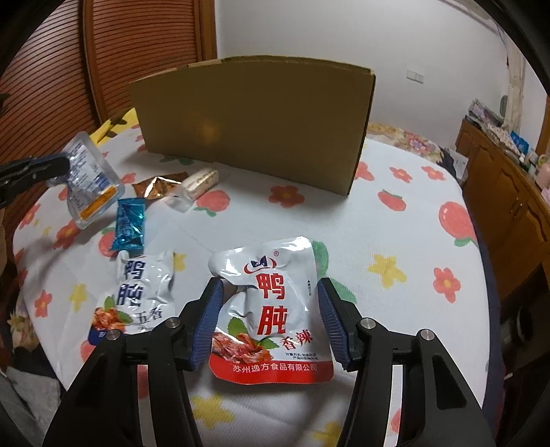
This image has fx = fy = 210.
The z-distance from the camera to the red pouch at 275,309 is 11 cm.
Measured from the camera, the spot at 407,71 is 115 cm away.
The spot at 431,111 sits 130 cm from the camera.
The spot at 384,390 appears at a camera distance of 4 cm.
Of the spot at 232,380 and the spot at 172,286, the one sitting further away is the spot at 172,286.
Of the spot at 109,310 and the spot at 287,154, the more remote from the camera is the spot at 287,154.
Measured in 3D, the distance from the red pouch at 275,309 to the spot at 407,71 is 212 cm.
